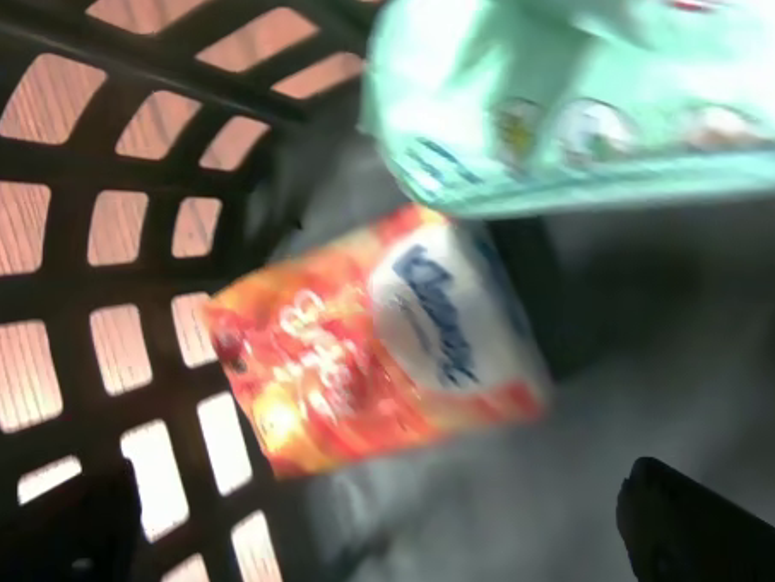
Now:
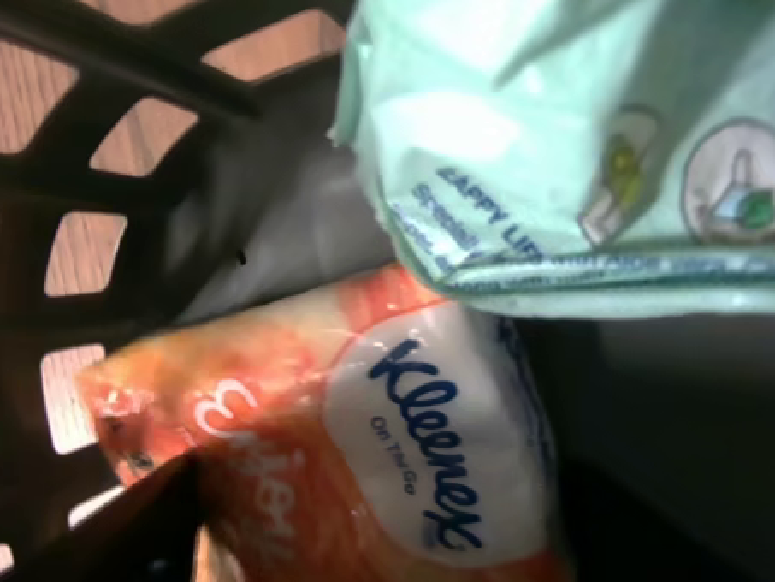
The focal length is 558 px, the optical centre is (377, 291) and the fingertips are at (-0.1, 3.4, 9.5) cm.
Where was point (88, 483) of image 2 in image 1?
[205, 386]
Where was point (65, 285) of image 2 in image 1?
[184, 249]
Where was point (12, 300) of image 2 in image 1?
[154, 260]
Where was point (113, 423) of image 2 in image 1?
[224, 336]
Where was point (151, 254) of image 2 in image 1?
[236, 227]
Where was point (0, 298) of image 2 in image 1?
[148, 258]
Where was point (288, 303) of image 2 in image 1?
[340, 236]
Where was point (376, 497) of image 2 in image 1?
[403, 358]
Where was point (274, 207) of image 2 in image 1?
[320, 186]
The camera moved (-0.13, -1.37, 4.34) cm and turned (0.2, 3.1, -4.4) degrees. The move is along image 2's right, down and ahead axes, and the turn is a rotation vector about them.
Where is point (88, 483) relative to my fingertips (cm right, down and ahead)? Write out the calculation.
Match in image 1: (205, 386)
Lens distortion: small
With the camera's turn undone = (205, 386) rotated by (-0.2, -3.1, 4.4) degrees = (164, 375)
Parallax in y = 375 - 483 = -108 px
Pixels from centre = 375 - 291 = 84 px
Depth = (focal length × move down - pixels from centre × move ahead) / parallax = (558 × (-1.37) - 84 × 4.34) / (-108) = (-764.46 - 364.56) / (-108) = -1129.02 / (-108) = 10.5 cm
Right of the camera = (x - centre x) × depth / focal length = (88 - 377) × 10.5 / 558 = -5.4 cm
Down from the camera = (y - centre y) × depth / focal length = (483 - 291) × 10.5 / 558 = 3.6 cm
From the fingertips = (right, down, depth) - fingertips = (-5.4, 3.6, 10.5) - (-0.1, 3.4, 9.5) = (-5.3, 0.2, 1.0) cm
Between the fingers? no
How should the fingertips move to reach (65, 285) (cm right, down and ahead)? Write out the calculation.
Match in image 1: (184, 249)
Lens distortion: small
With the camera's turn undone = (184, 249) rotated by (-0.2, -3.1, 4.4) degrees = (153, 234)
Parallax in x = 153 - 65 = 88 px
Pixels from centre = 153 - 377 = -224 px
Depth = (focal length × move right - pixels from centre × move ahead) / parallax = (558 × (-0.13) - (-224) × 4.34) / 88 = (-72.54 - (-972.16)) / 88 = 899.62 / 88 = 10.2 cm
Right of the camera = (x - centre x) × depth / focal length = (65 - 377) × 10.2 / 558 = -5.7 cm
Down from the camera = (y - centre y) × depth / focal length = (285 - 291) × 10.2 / 558 = -0.1 cm
From the fingertips = (right, down, depth) - fingertips = (-5.7, -0.1, 10.2) - (-0.1, 3.4, 9.5) = (-5.6, -3.5, 0.7) cm
Between the fingers? no
